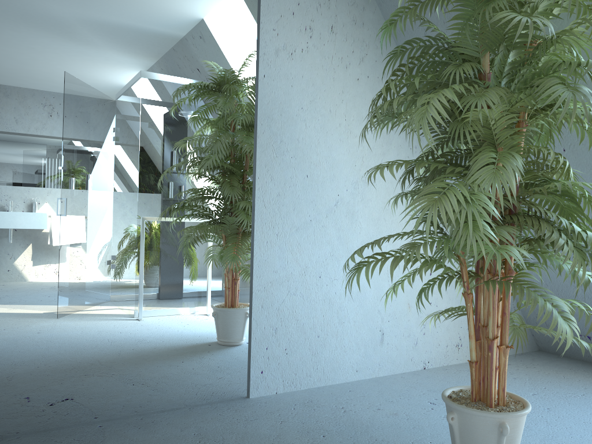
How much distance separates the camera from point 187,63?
2283 mm

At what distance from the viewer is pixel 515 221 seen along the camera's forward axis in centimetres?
161

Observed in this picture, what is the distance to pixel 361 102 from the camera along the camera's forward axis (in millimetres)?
2762

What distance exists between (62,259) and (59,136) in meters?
0.48

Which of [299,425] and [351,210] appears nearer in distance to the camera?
[299,425]

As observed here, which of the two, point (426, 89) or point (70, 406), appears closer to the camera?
point (426, 89)

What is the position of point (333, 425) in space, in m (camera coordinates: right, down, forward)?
(0.16, 0.85, 2.13)

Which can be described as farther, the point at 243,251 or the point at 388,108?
the point at 243,251

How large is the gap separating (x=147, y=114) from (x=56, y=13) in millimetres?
502

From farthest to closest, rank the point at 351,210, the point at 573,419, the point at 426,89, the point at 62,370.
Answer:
the point at 351,210 → the point at 573,419 → the point at 62,370 → the point at 426,89

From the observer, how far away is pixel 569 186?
1596mm

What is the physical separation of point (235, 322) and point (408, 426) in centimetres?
89

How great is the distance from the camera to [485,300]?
172 centimetres

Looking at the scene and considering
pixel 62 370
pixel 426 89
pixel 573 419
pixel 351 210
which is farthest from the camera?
pixel 351 210

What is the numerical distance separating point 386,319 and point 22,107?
2.05 m

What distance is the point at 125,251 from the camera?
2152 millimetres

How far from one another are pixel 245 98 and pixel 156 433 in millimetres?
1506

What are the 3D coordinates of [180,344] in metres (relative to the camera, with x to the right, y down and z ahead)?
(-0.51, 0.54, 2.28)

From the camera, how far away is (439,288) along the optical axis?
175 centimetres

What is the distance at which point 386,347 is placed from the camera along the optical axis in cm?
287

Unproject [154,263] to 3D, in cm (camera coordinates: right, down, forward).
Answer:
(-61, 18, 222)

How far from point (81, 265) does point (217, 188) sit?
67cm

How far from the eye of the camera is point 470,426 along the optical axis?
64.7 inches
